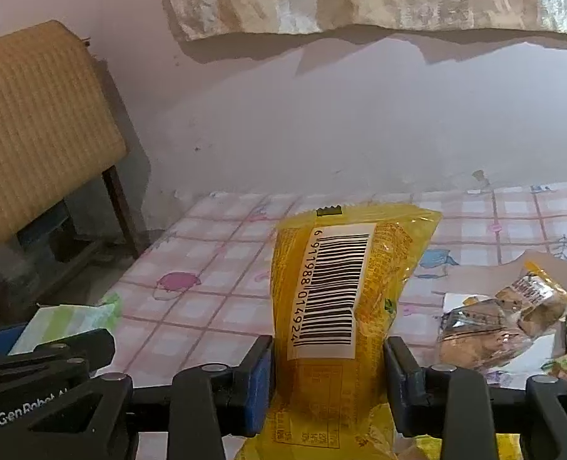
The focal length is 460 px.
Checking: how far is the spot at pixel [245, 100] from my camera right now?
120.9 cm.
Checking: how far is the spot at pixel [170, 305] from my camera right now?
56.2 cm.
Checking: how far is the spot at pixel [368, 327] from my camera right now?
11.6 cm.
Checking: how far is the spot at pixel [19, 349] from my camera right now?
19.0 cm.
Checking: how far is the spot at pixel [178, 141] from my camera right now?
132.9 cm.
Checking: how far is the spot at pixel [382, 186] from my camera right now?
121.8 cm.
